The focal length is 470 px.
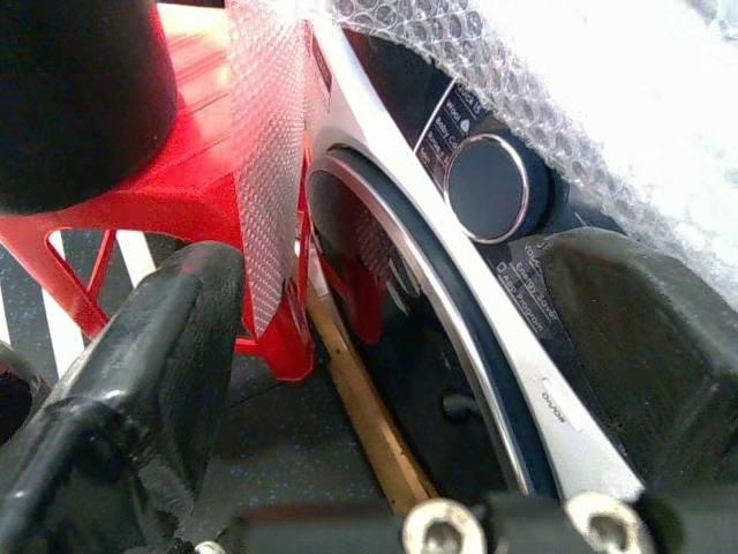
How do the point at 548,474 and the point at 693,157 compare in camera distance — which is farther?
the point at 548,474

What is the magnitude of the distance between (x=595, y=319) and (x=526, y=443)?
0.203 metres

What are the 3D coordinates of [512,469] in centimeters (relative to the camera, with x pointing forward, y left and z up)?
(26.8, -8.3, -11.4)

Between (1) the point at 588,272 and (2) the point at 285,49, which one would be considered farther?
(2) the point at 285,49

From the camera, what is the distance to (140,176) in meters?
0.371

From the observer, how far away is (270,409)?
27.45 inches

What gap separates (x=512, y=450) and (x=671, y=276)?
22.2 centimetres

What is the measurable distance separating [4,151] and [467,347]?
31.3 centimetres

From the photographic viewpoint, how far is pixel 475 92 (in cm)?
17.0

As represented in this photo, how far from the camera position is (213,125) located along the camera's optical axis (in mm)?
404

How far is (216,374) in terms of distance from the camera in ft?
0.245

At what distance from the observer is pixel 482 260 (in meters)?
0.242

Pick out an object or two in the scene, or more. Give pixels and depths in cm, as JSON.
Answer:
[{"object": "red stool", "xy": [174, 173], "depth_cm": 37.4}]

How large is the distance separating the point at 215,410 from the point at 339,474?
25.05 inches

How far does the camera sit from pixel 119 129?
0.343 m

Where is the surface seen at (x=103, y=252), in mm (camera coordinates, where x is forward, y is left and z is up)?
(712, 408, 29)

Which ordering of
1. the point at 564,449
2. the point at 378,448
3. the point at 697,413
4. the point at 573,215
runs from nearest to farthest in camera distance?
the point at 697,413
the point at 573,215
the point at 564,449
the point at 378,448

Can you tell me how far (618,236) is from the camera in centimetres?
8.7
